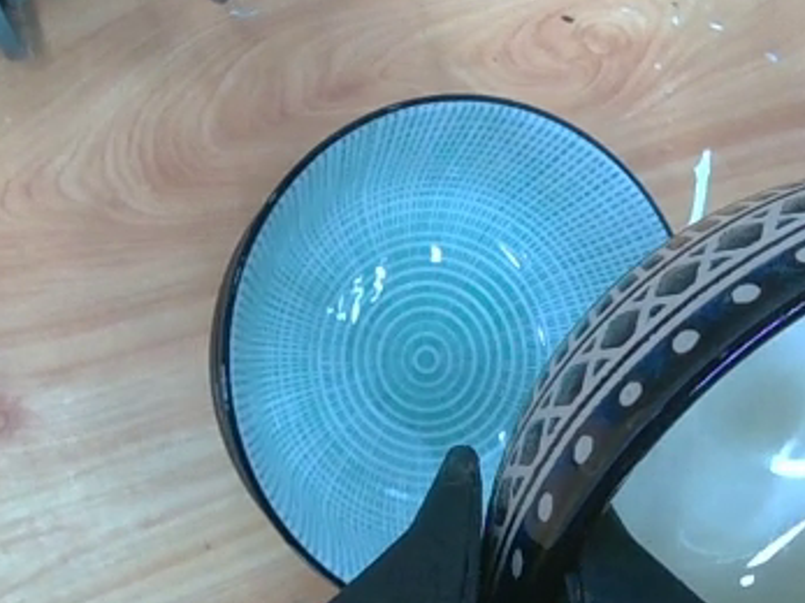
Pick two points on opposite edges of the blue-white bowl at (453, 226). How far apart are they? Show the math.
True size ≈ 10.2 cm
Edge pixels: (259, 503), (544, 113)
Size in the image = √((544 − 259)² + (503 − 113)²) = 483 px
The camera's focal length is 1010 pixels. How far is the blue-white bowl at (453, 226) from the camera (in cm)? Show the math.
Distance from the camera = focal length × true size ÷ size in the image = 1010 × 10.2 ÷ 483 = 21.3 cm
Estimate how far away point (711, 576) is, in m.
0.161
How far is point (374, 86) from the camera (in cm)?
28.3
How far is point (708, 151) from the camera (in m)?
0.314
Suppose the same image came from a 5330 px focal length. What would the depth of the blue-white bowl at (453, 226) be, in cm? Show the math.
Distance from the camera = focal length × true size ÷ size in the image = 5330 × 10.2 ÷ 483 = 112.6 cm
